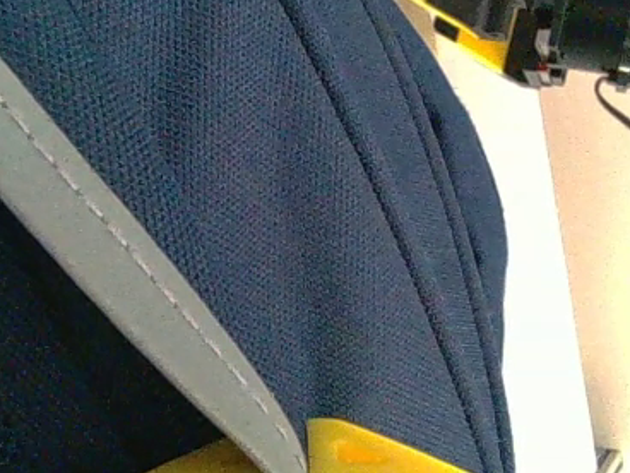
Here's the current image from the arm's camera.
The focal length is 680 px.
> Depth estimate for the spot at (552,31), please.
roughly 0.370 metres
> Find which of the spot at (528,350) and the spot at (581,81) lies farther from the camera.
the spot at (581,81)
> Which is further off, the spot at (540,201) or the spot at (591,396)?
the spot at (591,396)
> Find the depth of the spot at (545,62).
roughly 0.403 metres
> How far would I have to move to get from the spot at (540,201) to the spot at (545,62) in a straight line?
roughly 0.296 metres
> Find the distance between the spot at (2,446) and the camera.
roughly 0.078 metres
